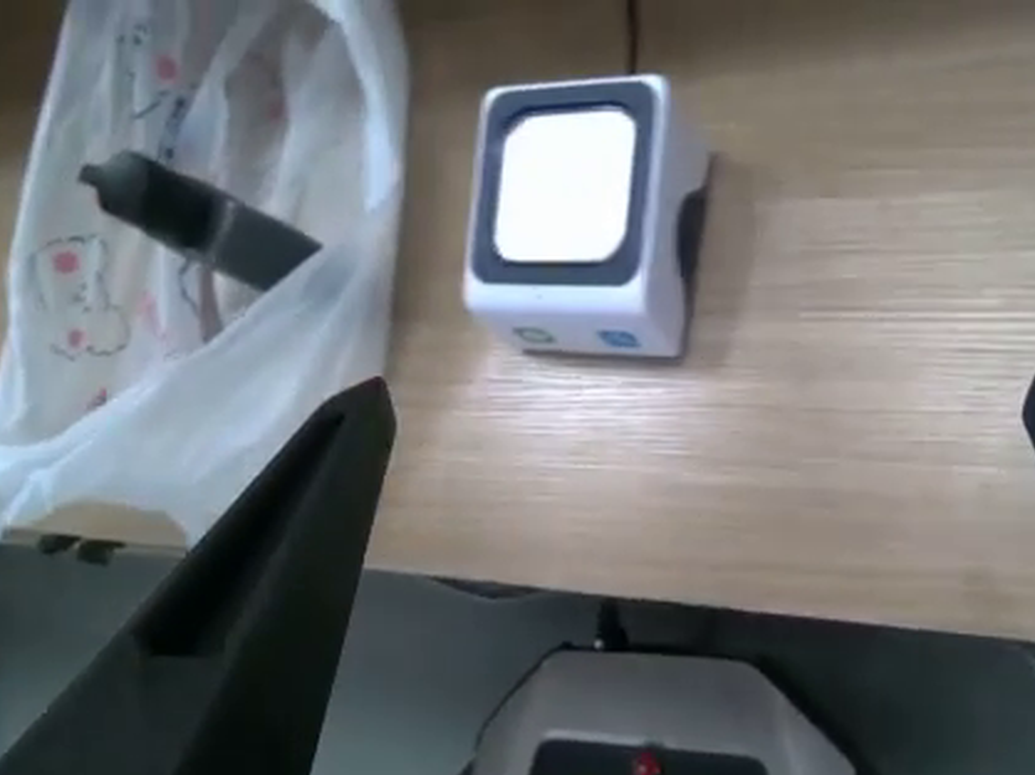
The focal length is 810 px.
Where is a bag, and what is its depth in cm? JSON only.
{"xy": [172, 370], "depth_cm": 36.2}
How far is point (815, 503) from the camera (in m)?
0.351
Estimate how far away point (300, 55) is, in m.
0.489
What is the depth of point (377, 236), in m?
0.427
